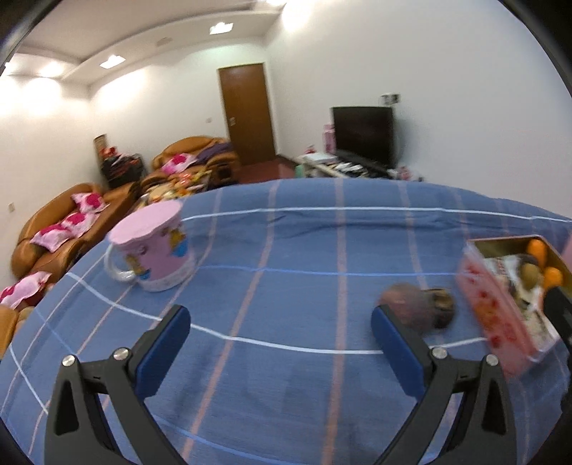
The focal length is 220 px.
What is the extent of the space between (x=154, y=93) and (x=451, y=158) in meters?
4.441

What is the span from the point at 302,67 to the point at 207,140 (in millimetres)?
2011

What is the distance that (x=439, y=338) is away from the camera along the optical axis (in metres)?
0.138

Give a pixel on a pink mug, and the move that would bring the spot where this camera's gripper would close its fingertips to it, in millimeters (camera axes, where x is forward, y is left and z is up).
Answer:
[157,250], offset (81, 131, 28)

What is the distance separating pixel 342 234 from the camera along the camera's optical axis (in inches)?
10.16

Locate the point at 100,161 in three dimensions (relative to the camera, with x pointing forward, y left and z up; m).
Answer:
(2.794, 3.293, 1.526)

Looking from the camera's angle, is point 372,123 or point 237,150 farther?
point 237,150

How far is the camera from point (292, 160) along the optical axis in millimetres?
3595

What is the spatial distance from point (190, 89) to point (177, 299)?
14.169 feet

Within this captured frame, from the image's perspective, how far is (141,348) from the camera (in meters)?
0.065

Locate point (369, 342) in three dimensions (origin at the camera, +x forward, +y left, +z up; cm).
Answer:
(15.5, -7.3, -7.9)

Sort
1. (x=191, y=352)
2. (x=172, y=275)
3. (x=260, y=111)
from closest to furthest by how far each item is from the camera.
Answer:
(x=191, y=352) < (x=172, y=275) < (x=260, y=111)

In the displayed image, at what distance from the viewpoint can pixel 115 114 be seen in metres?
2.705

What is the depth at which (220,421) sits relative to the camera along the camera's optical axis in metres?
0.111

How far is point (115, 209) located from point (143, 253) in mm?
2640

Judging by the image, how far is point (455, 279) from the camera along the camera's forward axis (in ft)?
0.611

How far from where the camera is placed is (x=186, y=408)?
4.61 inches

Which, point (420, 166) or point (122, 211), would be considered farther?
point (122, 211)
